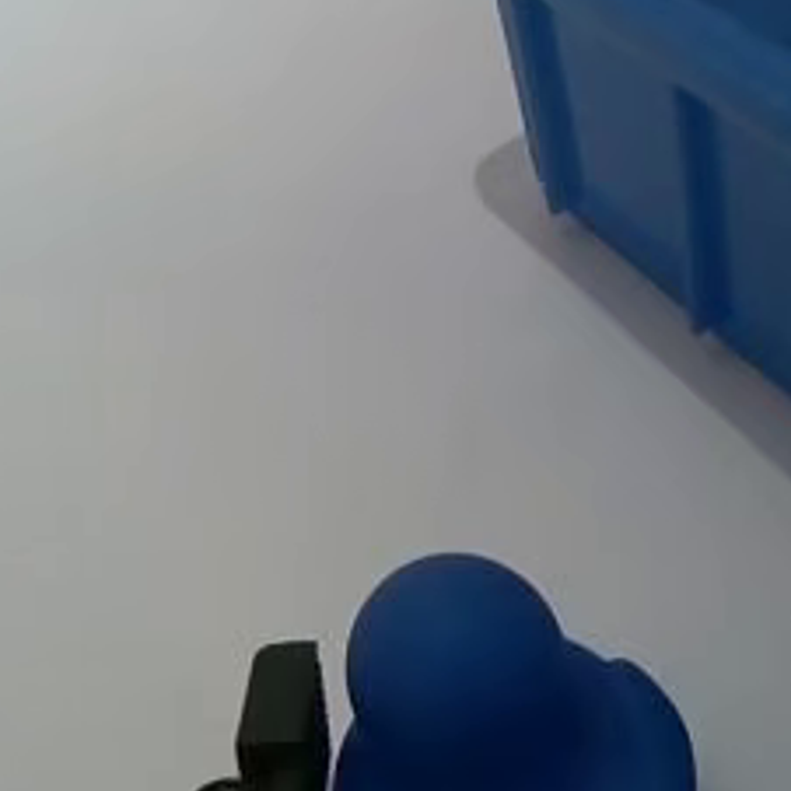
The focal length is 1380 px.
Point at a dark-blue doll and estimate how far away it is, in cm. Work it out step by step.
Position in the image: (502, 775)
Edges: (334, 768), (694, 768)
Size in the image = 694 − 334 = 360 px
True size ≈ 4.2 cm
Distance = focal length × true size / size in the image = 1380 × 4.2 / 360 = 16.1 cm
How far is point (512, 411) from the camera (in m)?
0.229
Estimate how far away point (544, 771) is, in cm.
15.3
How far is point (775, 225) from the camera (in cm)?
19.9
